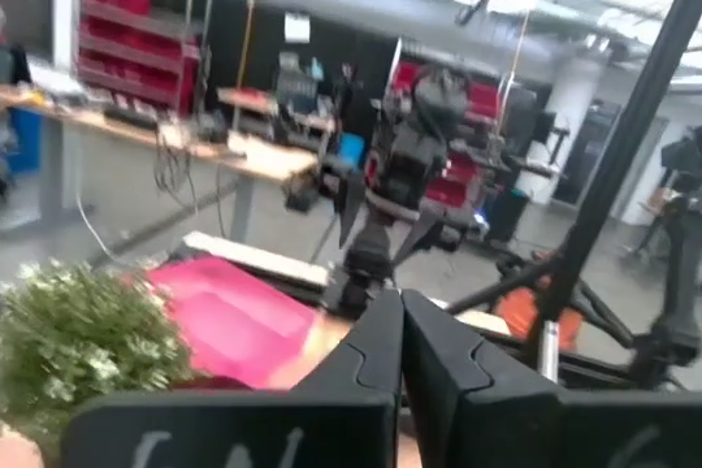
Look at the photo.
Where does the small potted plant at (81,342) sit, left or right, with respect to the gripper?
Left.
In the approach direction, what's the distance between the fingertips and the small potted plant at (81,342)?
Approximately 18.8cm.
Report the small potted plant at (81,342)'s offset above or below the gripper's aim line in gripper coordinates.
13.7cm down.
